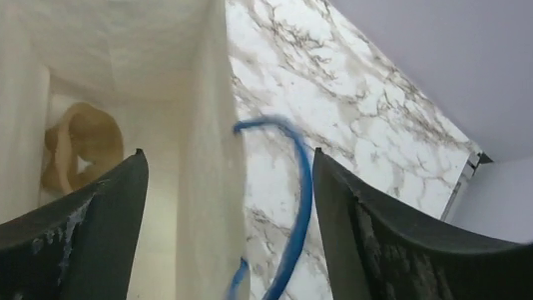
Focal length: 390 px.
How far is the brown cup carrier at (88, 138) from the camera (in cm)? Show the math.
Actual size ≈ 8.3 cm
Edge pixels: (46, 168), (115, 121)
Size in pixels = √((115 - 46)² + (168 - 121)²) = 83 px
Depth = focal length · actual size / size in pixels = 390 · 8.3 / 83 = 39.0 cm
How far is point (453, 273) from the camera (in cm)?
5.0
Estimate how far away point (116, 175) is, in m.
0.120
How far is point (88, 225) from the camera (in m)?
0.094
